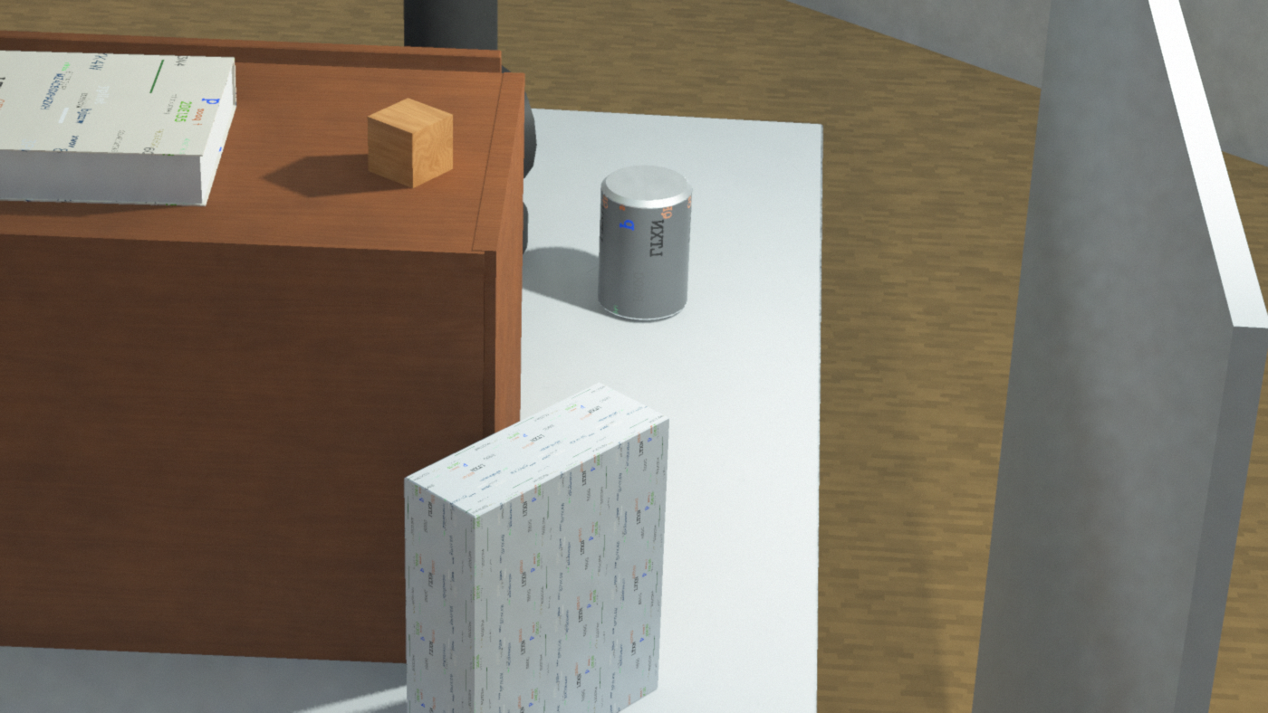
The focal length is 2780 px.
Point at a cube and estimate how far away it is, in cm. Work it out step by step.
Position in the image: (410, 142)
Endpoints: (368, 142), (452, 142)
Span in pixels = 452 - 368 = 84 px
True span ≈ 5.4 cm
Distance = focal length * true span / span in pixels = 2780 * 5.4 / 84 = 178.7 cm
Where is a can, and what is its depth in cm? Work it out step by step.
Position in the image: (644, 242)
Endpoints: (642, 321), (647, 166)
Span in pixels = sqrt((647 - 642)^2 + (321 - 166)^2) = 155 px
True span ≈ 12.7 cm
Distance = focal length * true span / span in pixels = 2780 * 12.7 / 155 = 227.8 cm
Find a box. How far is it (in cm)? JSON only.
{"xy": [540, 564], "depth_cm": 168.8}
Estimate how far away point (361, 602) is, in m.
1.826
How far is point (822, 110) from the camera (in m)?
4.832
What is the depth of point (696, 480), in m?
2.062
